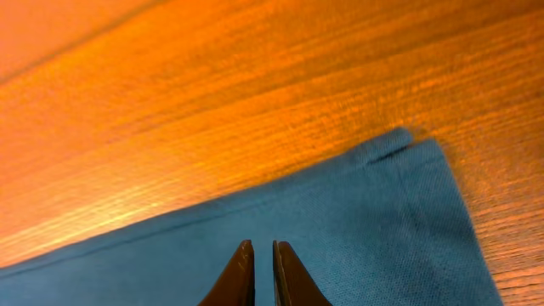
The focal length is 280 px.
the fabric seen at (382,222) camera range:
6 in
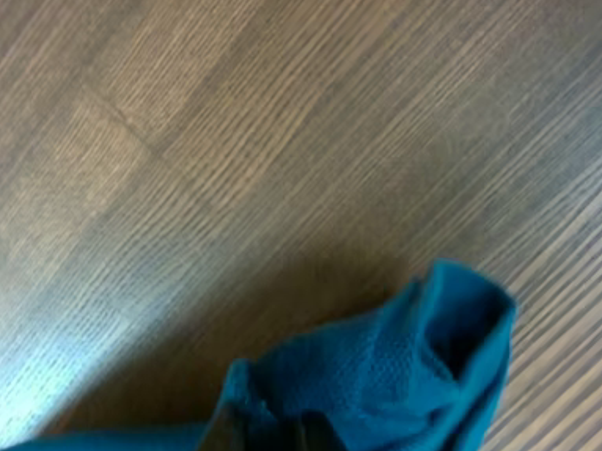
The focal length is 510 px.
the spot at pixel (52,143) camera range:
10 in
